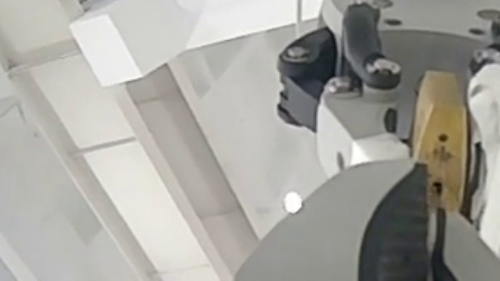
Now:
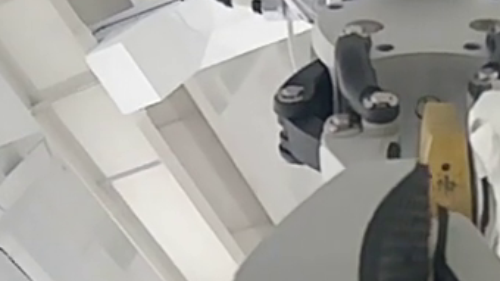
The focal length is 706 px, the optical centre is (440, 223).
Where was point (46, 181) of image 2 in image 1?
[15, 146]
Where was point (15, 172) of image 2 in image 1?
out of view
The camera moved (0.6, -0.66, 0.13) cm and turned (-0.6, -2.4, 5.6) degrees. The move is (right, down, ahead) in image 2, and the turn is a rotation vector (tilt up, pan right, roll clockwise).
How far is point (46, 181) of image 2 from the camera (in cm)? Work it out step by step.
In image 1: (15, 146)
Lens distortion: too large to triangulate
Depth by eye ≈ 345.7 cm
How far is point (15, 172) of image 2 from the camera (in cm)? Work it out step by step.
In image 1: out of view, so can't triangulate
Depth by eye ≈ 330.7 cm
